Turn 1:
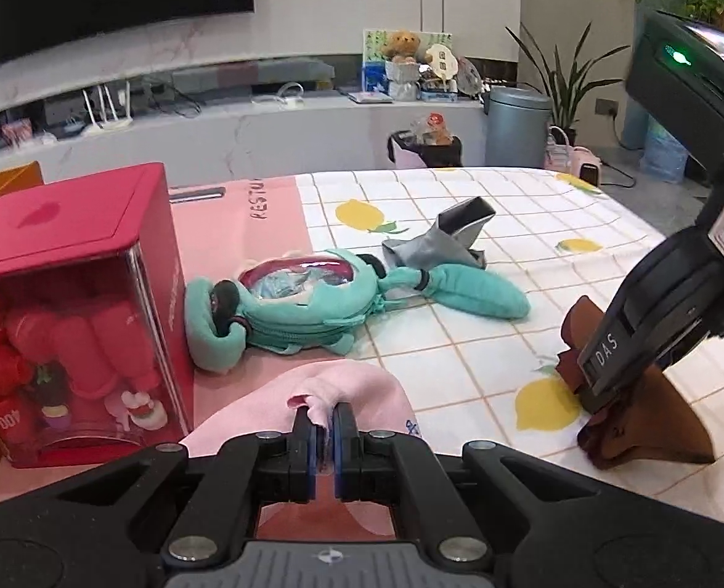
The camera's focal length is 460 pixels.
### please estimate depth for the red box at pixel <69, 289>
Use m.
0.15 metres

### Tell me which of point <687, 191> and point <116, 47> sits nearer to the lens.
point <116, 47>

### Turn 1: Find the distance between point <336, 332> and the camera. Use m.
0.26 metres

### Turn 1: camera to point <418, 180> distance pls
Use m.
0.52 metres

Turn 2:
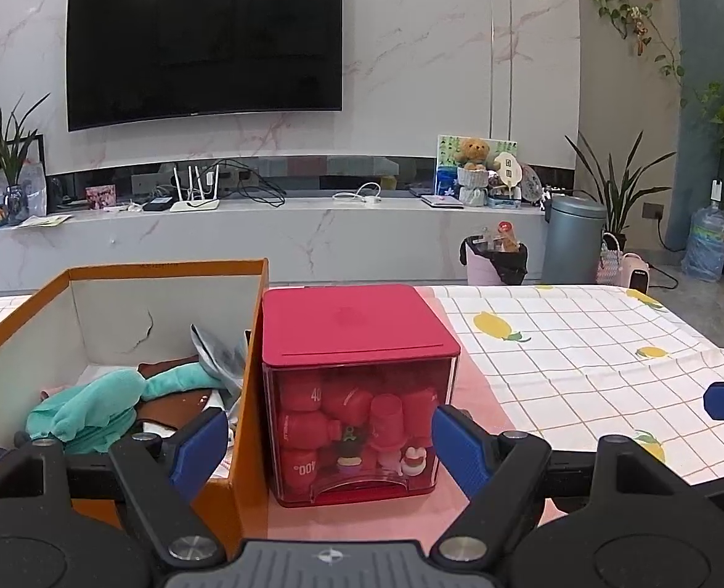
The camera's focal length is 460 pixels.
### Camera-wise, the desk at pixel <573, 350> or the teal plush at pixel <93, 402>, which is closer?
the teal plush

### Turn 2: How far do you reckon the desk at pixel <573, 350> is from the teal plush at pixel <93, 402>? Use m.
0.49 metres

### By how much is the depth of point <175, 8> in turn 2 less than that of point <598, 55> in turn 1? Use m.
0.38 metres

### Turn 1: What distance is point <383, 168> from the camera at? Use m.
1.70 metres

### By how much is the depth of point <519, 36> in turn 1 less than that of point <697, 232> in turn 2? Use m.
0.34 metres

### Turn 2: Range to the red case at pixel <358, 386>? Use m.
0.27 metres

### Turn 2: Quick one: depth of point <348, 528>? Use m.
0.28 metres

